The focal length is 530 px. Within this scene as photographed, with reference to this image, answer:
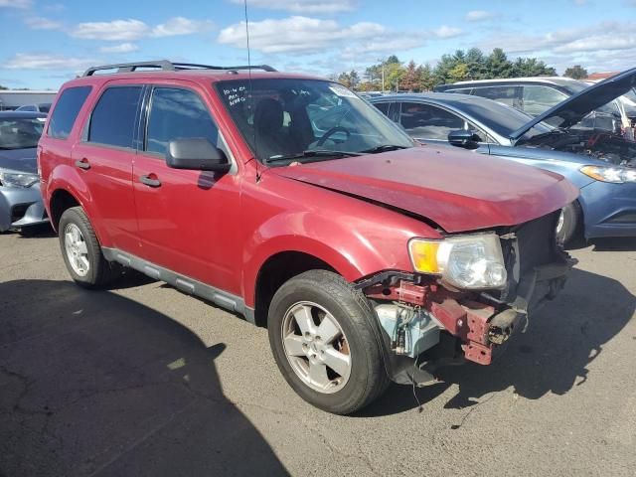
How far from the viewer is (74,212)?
497 centimetres

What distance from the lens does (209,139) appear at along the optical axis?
3.49m

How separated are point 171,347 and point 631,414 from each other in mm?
2994

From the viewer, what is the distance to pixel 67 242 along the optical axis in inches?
207

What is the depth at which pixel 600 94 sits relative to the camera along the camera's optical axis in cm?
563

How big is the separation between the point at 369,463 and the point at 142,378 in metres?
1.66

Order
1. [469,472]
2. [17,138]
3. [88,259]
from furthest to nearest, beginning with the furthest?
[17,138]
[88,259]
[469,472]

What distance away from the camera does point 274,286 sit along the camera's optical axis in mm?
3455

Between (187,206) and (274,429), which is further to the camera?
(187,206)

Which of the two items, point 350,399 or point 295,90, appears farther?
point 295,90

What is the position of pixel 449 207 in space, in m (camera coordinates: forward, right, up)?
(2.68, 0.67, 0.16)

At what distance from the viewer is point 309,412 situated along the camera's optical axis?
10.1 feet

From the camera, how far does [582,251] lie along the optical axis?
5957mm

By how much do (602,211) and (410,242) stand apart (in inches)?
157

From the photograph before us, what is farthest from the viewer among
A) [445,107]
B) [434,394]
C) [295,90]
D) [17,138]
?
[17,138]

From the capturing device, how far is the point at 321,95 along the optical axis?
162 inches

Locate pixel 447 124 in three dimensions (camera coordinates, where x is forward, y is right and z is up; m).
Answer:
(6.67, 1.63, 1.43)

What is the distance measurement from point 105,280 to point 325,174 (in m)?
2.93

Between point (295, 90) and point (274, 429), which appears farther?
point (295, 90)

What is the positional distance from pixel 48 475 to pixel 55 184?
125 inches

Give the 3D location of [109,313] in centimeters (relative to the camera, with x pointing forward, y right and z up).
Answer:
(458, -180, -65)

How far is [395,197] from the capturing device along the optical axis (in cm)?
277

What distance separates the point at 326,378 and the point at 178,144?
1630mm
